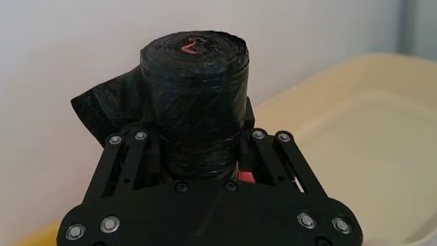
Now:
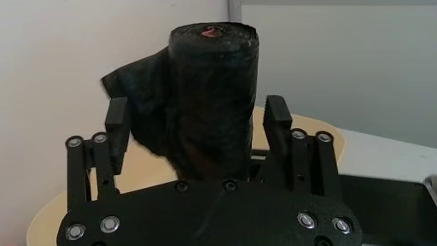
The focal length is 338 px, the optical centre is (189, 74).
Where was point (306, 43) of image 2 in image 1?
out of view
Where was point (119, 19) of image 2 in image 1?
out of view
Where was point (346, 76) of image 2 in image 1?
out of view
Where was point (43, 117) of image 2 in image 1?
hidden
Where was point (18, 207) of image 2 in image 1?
hidden
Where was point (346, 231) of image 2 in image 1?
on the gripper
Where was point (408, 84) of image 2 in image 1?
out of view
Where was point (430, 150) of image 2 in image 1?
out of view
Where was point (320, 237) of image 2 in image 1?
on the gripper
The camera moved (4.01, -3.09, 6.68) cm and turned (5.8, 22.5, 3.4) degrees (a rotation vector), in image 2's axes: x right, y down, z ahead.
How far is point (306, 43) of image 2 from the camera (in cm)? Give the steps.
In image 1: out of view, so can't triangulate
Depth: about 67.7 cm
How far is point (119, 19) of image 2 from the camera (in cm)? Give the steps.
In image 1: out of view, so can't triangulate
Depth: about 49.0 cm
